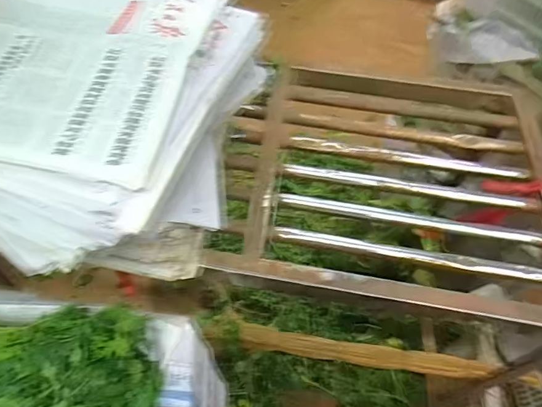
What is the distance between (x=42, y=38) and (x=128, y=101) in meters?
0.16

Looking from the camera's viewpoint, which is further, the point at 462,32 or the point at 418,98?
the point at 462,32

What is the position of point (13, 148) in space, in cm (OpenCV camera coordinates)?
(-25.6, -5.5, 38.0)

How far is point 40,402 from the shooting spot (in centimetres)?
33.6

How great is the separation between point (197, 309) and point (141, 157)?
87.0 cm

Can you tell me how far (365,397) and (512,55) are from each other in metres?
0.96

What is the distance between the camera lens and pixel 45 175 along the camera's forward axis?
0.37 m

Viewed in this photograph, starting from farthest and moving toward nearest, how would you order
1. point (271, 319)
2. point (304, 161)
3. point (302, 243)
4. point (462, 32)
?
point (271, 319) > point (462, 32) > point (304, 161) > point (302, 243)

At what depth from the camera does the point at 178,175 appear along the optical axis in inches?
16.70

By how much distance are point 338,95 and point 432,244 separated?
0.46 m

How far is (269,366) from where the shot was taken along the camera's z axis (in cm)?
114.2

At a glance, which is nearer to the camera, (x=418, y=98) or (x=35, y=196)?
(x=35, y=196)

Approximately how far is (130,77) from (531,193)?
59.0cm

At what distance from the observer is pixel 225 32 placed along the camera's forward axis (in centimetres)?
56.8

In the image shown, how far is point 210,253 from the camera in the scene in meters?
0.49

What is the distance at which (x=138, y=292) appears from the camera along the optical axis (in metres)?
1.23

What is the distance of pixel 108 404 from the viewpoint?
36.4 centimetres

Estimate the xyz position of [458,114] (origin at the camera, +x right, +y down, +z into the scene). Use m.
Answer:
(0.314, -0.149, 0.741)

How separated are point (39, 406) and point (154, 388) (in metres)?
0.11

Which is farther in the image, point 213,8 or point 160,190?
point 213,8

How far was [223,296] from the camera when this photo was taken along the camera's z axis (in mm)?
1157

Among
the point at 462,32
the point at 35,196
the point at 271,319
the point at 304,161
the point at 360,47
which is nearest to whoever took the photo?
the point at 35,196

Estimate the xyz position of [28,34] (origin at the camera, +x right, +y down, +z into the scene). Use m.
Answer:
(-0.303, -0.211, 0.490)
